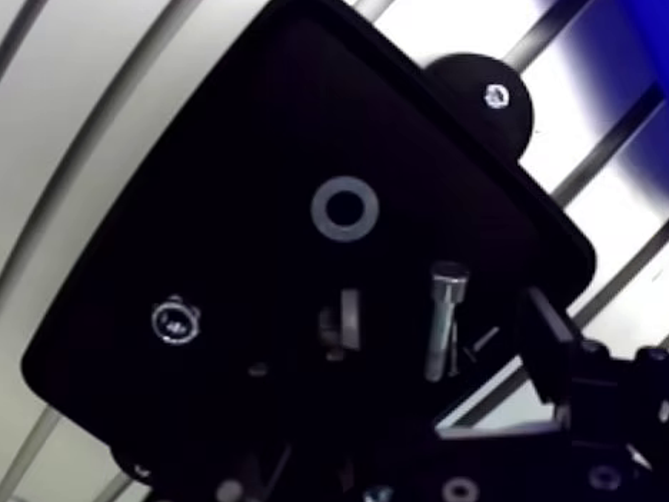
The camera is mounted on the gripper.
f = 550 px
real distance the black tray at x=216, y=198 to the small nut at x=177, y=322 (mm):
51
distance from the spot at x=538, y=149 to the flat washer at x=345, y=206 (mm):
74
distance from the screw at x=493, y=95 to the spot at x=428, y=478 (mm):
131
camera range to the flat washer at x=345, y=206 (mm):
191
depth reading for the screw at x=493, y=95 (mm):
172
